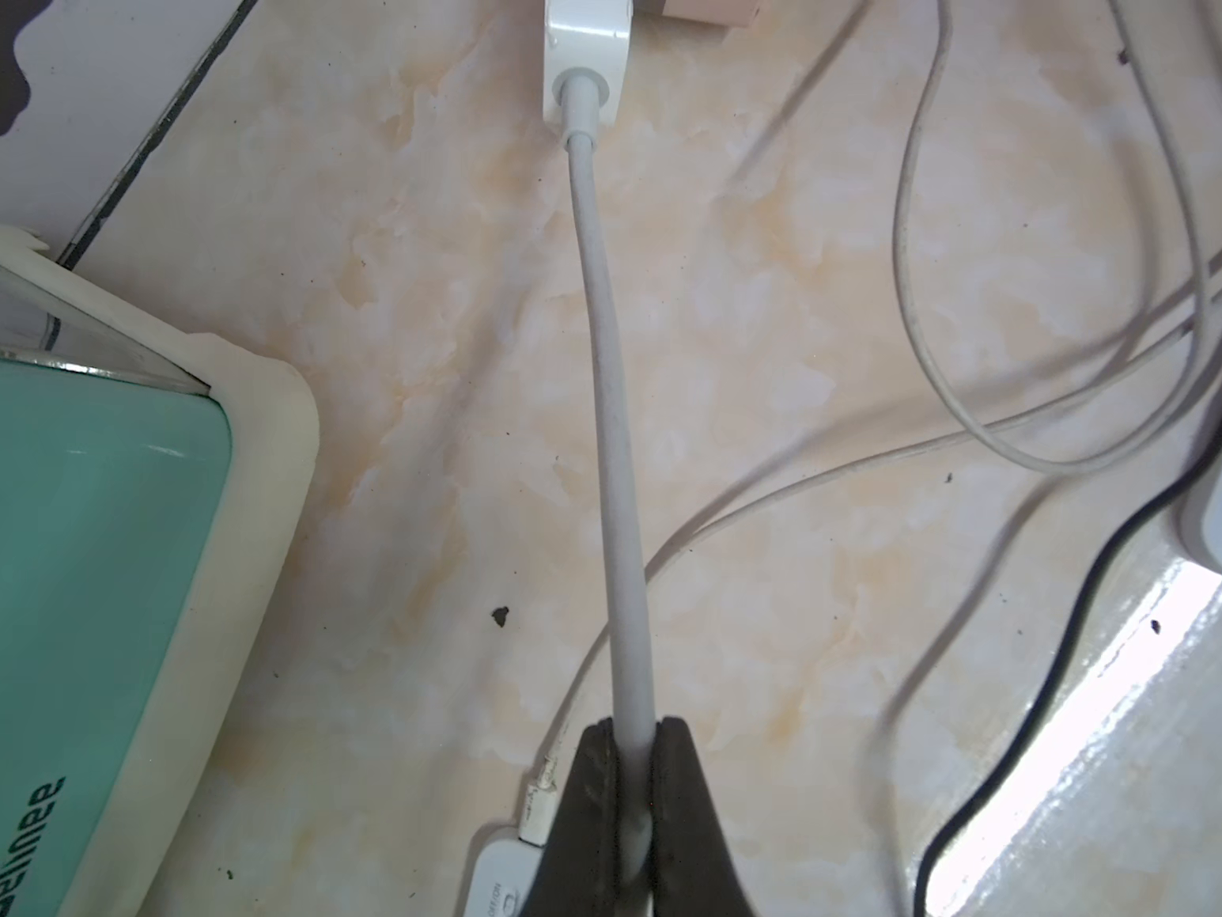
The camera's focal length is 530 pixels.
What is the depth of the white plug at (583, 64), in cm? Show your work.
True span ≈ 2.4 cm
Edge pixels: (544, 64), (625, 65)
Span in the image = √((625 − 544)² + (65 − 64)²) = 81 px
Distance from the camera = focal length × true span / span in the image = 530 × 2.4 / 81 = 15.7 cm
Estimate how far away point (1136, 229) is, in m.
0.167
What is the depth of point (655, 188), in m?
0.192
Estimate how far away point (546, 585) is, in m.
0.188
